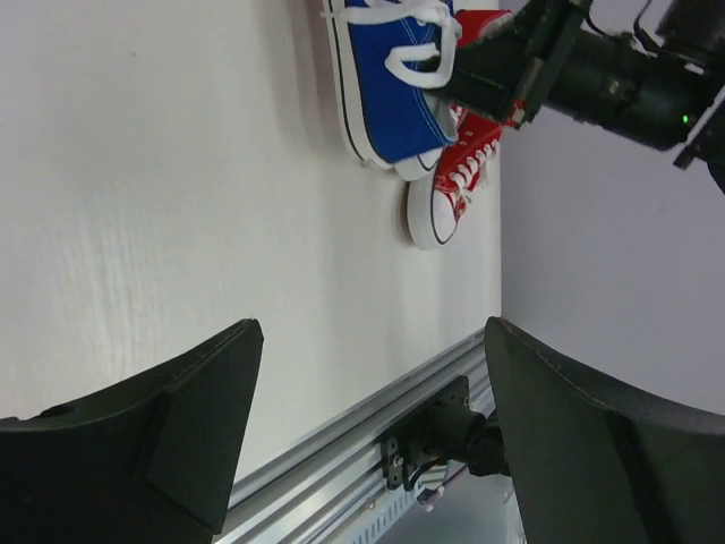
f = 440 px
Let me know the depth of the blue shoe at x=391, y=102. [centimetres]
around 32.7 centimetres
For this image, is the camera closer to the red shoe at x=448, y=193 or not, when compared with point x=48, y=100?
no
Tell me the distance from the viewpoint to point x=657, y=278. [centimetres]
around 65.0 centimetres
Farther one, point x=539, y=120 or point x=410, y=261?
point x=539, y=120
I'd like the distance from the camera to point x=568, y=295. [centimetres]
around 73.3 centimetres
